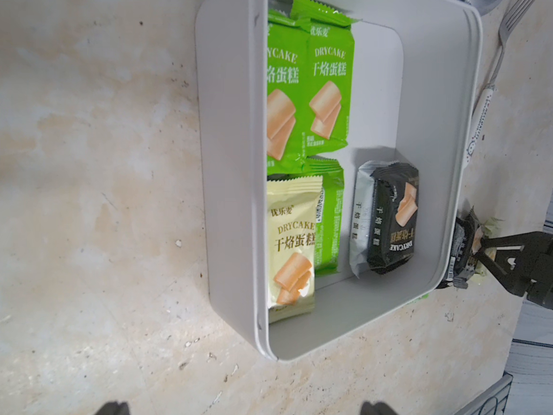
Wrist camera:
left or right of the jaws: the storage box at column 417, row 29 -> right
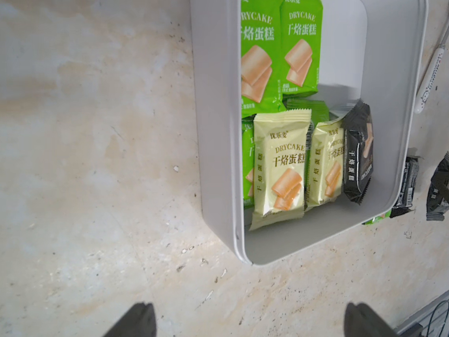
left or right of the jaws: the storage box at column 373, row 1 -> right
